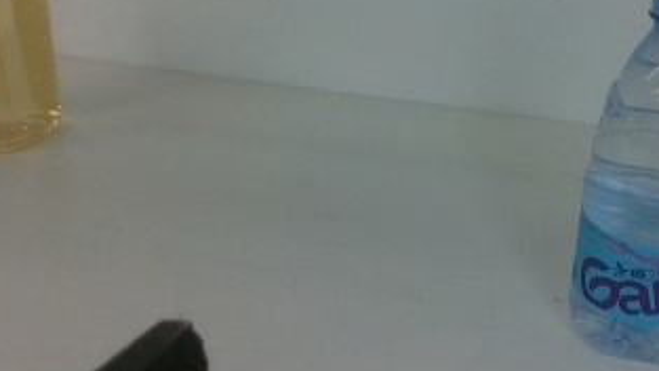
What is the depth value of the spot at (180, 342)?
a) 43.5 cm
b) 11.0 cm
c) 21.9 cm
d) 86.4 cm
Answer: b)
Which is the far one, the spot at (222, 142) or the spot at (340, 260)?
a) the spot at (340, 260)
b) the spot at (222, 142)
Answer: b)
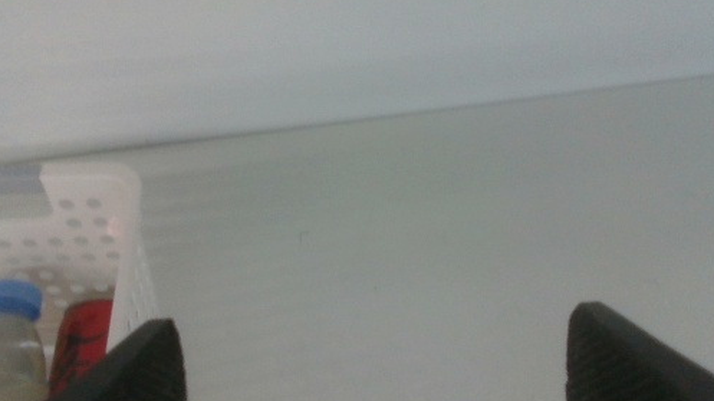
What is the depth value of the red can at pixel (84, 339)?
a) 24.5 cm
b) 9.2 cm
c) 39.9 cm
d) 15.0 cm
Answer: c)
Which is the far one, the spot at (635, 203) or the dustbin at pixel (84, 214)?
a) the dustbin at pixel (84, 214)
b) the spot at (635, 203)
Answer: b)
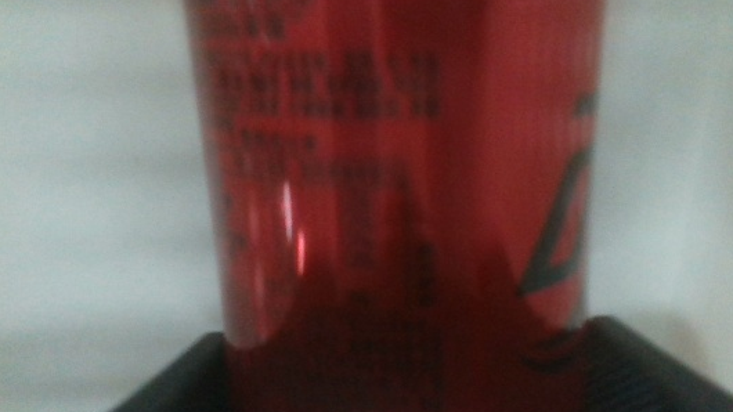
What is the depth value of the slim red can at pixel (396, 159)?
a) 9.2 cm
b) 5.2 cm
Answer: a)
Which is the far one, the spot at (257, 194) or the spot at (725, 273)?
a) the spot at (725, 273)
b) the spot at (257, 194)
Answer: a)
